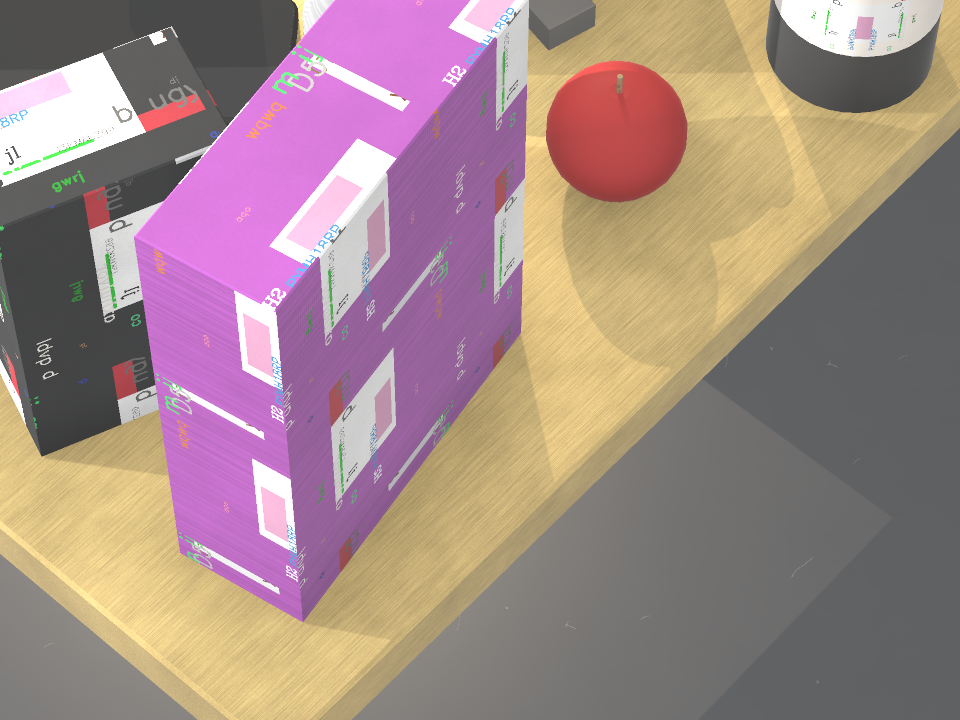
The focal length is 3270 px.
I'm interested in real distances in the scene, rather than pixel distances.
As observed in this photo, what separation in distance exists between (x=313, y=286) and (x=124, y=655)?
252 mm

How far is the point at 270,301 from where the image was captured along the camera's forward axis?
113.3cm

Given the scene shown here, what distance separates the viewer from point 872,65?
56.43 inches

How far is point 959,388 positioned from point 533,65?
2.868 ft

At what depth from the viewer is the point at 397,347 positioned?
126.2 centimetres

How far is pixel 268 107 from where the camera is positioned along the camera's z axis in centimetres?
118.0

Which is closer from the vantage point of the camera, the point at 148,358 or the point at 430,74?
the point at 430,74

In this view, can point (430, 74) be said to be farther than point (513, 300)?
No

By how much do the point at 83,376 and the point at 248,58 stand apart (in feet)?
0.679

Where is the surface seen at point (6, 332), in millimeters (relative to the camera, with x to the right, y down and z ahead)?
(-190, -11, 1309)

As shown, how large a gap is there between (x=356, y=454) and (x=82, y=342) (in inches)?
4.85

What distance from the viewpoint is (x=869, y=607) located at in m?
2.182

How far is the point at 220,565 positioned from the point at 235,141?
220 millimetres

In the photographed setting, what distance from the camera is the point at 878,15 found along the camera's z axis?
140.4 cm

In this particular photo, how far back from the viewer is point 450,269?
1.274 m

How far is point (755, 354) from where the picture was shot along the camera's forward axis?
2.294 meters

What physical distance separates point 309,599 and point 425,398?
0.094 metres

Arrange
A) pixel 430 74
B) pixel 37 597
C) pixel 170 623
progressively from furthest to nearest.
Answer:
pixel 37 597 > pixel 170 623 > pixel 430 74

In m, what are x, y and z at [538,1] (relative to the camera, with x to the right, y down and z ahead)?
(0.026, -0.162, 1.476)

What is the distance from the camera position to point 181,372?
1209 millimetres

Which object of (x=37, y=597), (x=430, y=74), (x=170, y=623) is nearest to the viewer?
(x=430, y=74)

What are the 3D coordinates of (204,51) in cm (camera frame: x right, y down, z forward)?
(-12.4, -13.9, 146.9)

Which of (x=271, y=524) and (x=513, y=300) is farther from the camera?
(x=513, y=300)
